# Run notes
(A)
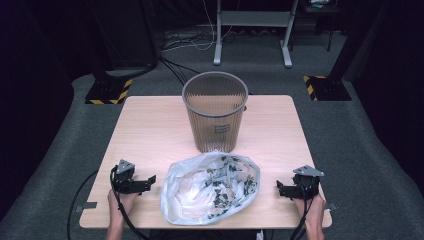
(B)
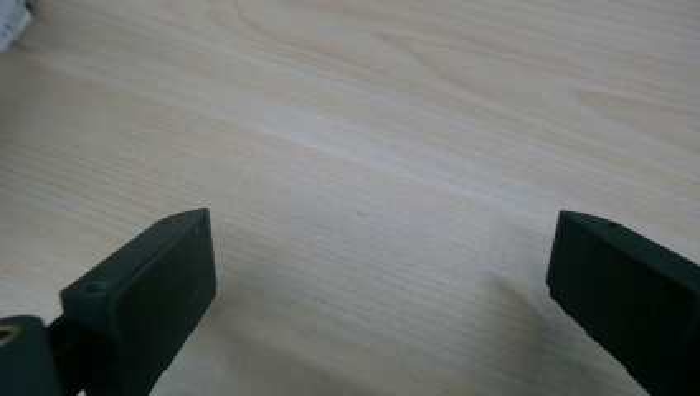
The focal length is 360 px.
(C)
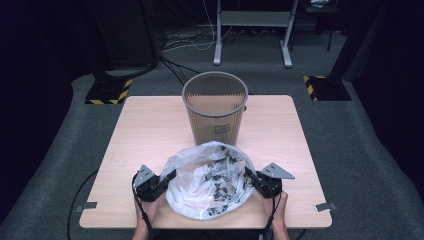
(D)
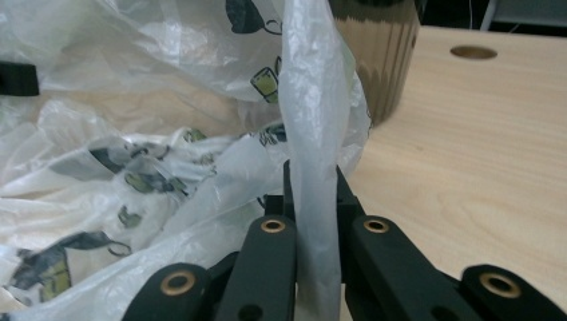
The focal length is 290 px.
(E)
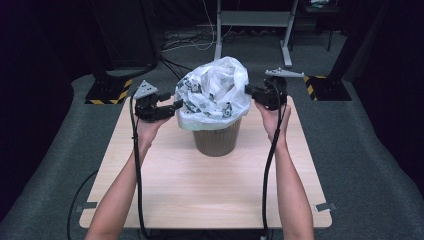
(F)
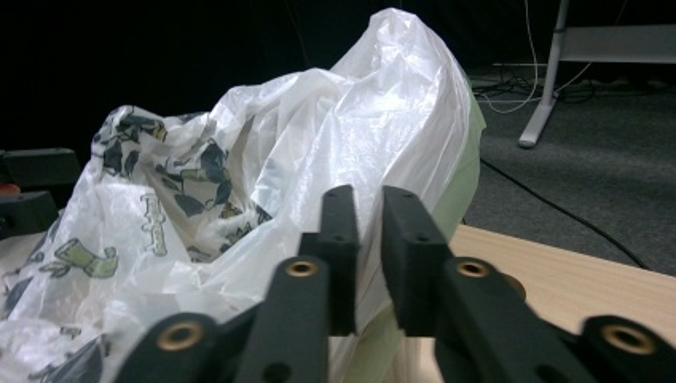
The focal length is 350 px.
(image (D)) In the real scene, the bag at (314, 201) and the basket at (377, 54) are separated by 16.5cm, point to point.
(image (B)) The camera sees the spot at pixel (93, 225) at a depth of 11.0cm.
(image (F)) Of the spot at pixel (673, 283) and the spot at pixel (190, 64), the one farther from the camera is the spot at pixel (190, 64).
